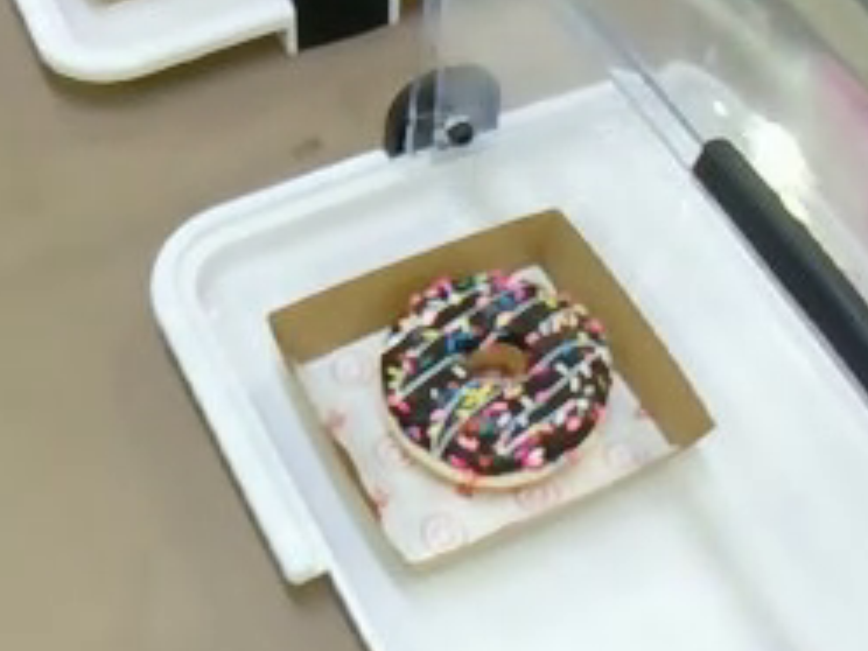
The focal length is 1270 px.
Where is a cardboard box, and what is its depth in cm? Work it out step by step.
Pixel: (330, 330)
Opposite edges: (336, 451), (636, 308)
Size in pixels = sqrt((636 - 336)^2 + (451 - 308)^2) = 332 px
True size: about 13.8 cm
Distance = focal length * true size / size in pixels = 1270 * 13.8 / 332 = 52.8 cm
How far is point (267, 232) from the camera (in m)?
0.550
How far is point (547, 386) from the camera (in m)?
0.500
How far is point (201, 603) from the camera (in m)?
0.490
